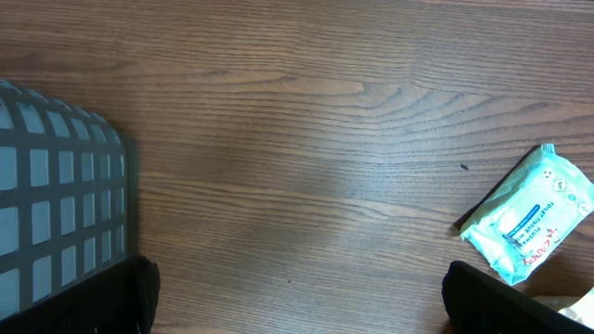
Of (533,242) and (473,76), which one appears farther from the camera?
(473,76)

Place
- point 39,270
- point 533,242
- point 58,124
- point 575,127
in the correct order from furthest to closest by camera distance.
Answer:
1. point 575,127
2. point 533,242
3. point 58,124
4. point 39,270

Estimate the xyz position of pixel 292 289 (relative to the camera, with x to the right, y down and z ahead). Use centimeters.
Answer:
(-0.6, 13.3, 32.5)

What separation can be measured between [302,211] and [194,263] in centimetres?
13.4

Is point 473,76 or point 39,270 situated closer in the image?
point 39,270

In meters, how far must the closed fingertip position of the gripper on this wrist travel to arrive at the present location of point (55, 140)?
0.207

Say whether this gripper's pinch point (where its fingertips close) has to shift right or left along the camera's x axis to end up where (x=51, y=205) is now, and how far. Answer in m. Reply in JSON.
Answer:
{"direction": "left", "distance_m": 0.165}

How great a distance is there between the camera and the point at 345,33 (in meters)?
0.316

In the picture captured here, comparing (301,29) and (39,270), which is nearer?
(39,270)

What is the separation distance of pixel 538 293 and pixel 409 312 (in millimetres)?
132

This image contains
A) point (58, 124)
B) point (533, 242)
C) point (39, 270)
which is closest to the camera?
point (39, 270)

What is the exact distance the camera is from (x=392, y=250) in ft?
1.039

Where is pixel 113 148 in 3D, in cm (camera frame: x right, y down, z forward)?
(-17.1, -1.7, 27.8)

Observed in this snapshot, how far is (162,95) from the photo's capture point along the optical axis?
0.332 m

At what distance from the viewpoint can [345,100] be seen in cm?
31.7

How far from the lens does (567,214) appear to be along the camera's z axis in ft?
0.917

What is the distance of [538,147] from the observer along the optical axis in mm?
302

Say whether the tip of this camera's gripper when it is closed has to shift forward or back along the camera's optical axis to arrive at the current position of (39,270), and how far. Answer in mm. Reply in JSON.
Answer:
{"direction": "forward", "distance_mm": 96}

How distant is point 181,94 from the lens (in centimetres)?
33.0

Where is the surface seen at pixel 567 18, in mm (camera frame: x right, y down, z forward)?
(270, -149, 299)

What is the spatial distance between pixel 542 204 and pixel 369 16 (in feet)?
0.820

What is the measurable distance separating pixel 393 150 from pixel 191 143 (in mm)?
218

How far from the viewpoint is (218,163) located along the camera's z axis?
32.9cm

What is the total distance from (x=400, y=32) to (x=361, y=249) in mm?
231

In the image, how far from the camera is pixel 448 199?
0.311 meters

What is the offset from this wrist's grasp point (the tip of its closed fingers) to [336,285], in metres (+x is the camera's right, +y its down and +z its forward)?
(0.042, 0.092, 0.227)

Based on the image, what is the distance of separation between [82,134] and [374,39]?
28.4cm
